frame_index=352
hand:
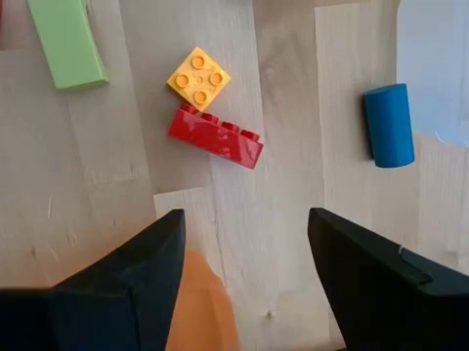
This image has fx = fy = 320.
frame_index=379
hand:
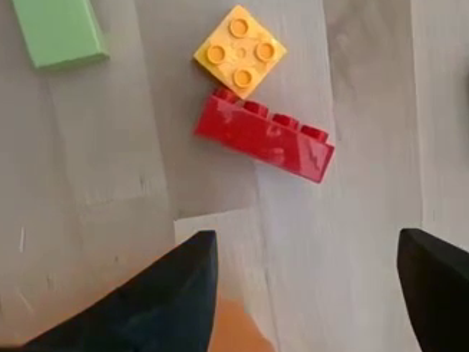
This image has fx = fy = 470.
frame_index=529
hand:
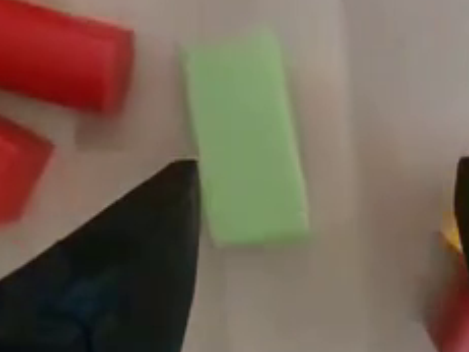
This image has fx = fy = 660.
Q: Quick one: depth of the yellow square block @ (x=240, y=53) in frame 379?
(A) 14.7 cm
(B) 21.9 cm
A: B
